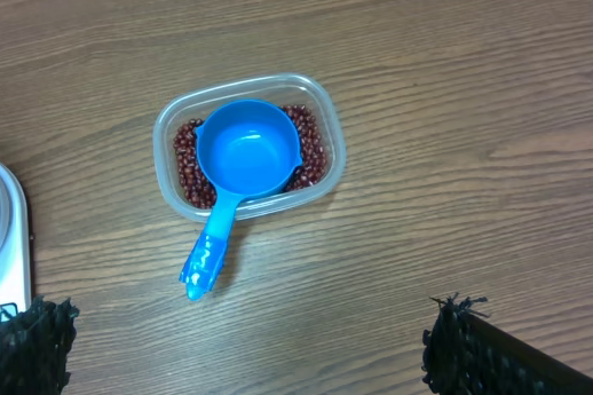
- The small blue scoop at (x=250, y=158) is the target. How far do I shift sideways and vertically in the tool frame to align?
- 0.3 inches left, then 2.1 inches down.
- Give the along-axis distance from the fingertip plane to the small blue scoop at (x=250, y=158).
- 10.6 inches.
